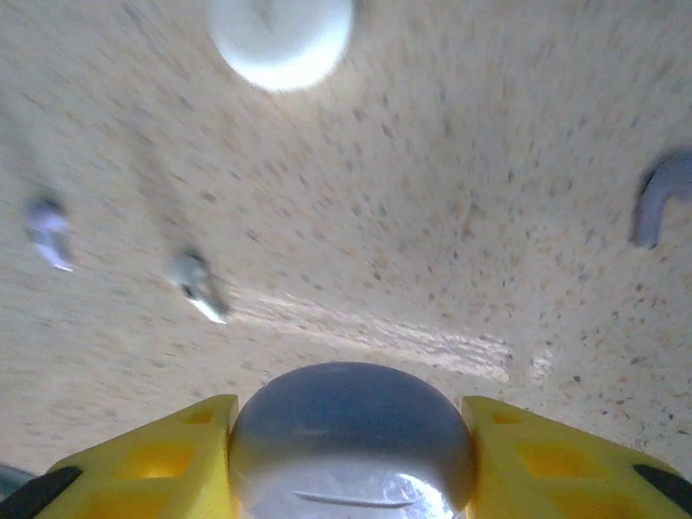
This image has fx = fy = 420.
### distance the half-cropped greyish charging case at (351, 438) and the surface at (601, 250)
about 12 centimeters

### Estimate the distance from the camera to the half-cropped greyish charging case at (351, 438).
about 7 centimeters

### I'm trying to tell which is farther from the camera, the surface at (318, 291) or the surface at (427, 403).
the surface at (318, 291)

